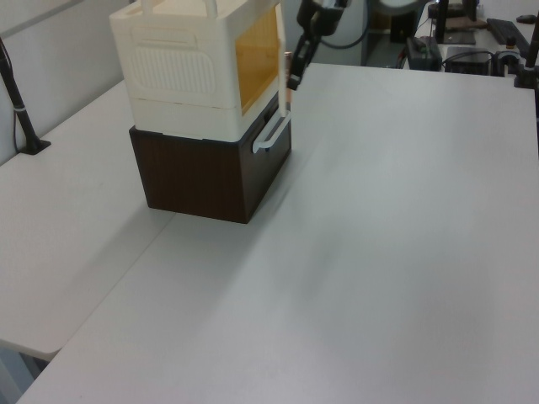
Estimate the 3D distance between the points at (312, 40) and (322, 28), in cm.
2.9
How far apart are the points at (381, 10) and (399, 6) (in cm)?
3.1
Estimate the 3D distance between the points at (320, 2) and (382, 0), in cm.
14.1
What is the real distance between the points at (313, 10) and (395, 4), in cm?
17.2
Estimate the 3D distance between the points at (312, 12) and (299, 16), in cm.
3.4
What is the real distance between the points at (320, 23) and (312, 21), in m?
0.01
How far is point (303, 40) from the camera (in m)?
0.92
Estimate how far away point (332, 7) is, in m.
0.86
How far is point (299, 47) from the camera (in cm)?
95.2
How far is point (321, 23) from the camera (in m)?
0.89
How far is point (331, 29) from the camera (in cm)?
90.7
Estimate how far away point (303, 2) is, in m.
0.90
